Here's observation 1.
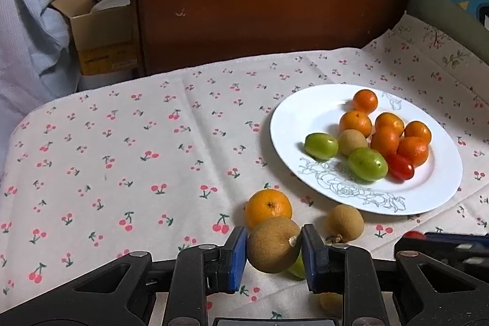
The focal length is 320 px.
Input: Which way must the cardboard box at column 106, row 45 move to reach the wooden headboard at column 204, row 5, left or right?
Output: right
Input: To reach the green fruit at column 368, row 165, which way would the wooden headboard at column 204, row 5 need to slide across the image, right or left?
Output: right
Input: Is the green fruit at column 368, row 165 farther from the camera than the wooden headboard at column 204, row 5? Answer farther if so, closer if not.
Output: closer
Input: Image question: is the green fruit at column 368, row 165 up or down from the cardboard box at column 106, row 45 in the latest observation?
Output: down
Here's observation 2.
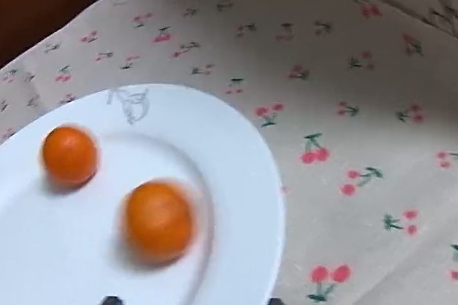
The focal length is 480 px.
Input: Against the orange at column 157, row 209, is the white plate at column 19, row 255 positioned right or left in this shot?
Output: left
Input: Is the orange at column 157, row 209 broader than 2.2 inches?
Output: no
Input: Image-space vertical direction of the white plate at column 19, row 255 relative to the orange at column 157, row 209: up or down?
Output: down
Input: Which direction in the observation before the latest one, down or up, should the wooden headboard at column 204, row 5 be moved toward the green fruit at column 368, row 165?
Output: down
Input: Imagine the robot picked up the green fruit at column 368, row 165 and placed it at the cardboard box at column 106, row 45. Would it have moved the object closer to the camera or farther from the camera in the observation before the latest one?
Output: farther
